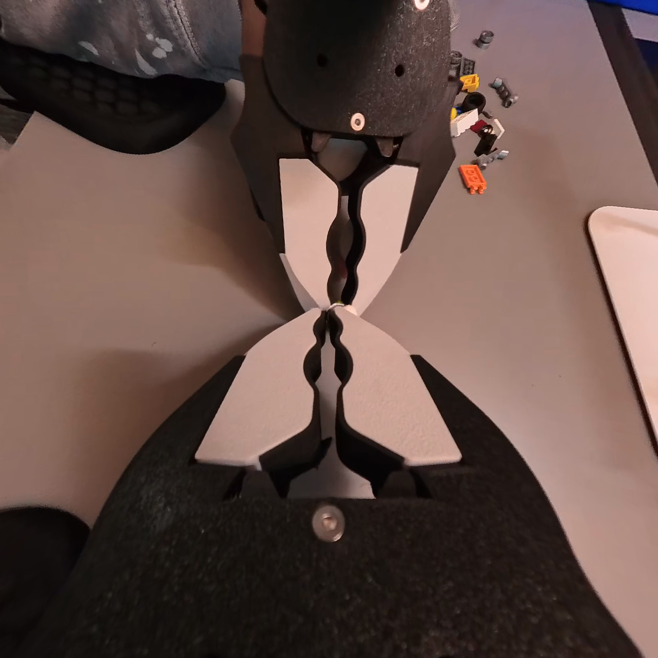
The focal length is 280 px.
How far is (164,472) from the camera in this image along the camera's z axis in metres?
0.061

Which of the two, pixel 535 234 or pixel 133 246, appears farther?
pixel 535 234

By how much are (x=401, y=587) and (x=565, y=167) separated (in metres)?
0.360

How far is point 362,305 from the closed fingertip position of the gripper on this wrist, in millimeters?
24

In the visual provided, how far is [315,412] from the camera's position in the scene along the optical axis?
0.245 feet

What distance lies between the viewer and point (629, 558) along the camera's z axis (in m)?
0.160

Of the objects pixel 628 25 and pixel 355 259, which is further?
pixel 628 25

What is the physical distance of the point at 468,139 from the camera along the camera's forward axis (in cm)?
26.1

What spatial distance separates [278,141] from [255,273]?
97mm

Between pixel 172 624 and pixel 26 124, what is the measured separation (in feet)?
1.137

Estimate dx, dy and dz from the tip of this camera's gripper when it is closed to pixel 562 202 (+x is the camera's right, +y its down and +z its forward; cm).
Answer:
(20.8, -10.4, 10.2)

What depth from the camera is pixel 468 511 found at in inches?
2.14

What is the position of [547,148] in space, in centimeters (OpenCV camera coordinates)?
(21.1, -17.4, 26.7)

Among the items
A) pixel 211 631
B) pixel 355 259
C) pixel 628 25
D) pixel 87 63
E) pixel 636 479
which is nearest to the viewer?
pixel 211 631

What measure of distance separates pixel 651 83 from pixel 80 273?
60.6 cm

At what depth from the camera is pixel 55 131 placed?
0.719 feet

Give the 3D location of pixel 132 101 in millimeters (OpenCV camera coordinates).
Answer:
(-151, -174, 211)

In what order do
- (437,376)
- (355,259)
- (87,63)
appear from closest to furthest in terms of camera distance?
(437,376) → (355,259) → (87,63)

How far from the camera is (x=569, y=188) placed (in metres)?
0.252

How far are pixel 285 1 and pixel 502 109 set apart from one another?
0.948ft

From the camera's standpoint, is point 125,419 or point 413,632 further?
point 125,419

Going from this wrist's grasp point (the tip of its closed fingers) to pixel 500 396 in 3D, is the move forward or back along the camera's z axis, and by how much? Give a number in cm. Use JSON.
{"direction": "forward", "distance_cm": 4.0}

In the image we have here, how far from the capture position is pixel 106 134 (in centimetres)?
21.0

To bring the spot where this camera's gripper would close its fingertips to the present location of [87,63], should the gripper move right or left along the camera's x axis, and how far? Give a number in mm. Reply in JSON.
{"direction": "left", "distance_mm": 190}

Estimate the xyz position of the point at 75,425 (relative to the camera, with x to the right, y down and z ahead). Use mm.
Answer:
(-143, 55, 156)

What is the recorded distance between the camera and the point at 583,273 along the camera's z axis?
22.3 cm

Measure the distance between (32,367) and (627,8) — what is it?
2.495 ft
